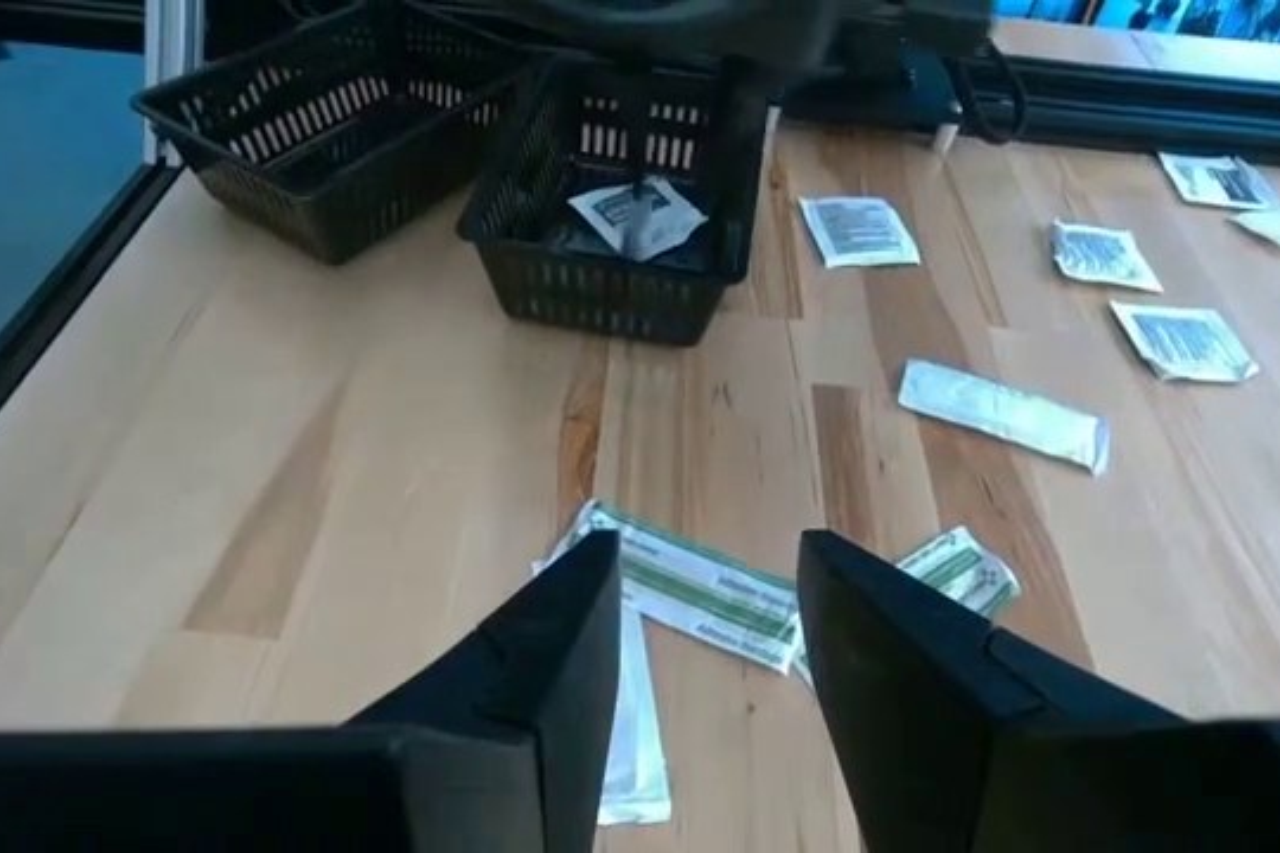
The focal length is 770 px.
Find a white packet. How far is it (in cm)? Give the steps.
Position in the image: (946, 394)
Opposite edges: (904, 379), (1108, 448)
Apparent size = sqrt((1108 - 904)^2 + (448 - 379)^2) = 215 px
Actual size ≈ 8.8 cm
Distance = focal length * actual size / apparent size = 770 * 8.8 / 215 = 31.5 cm
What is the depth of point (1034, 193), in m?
0.44
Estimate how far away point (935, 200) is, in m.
0.43
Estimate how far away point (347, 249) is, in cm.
34.9
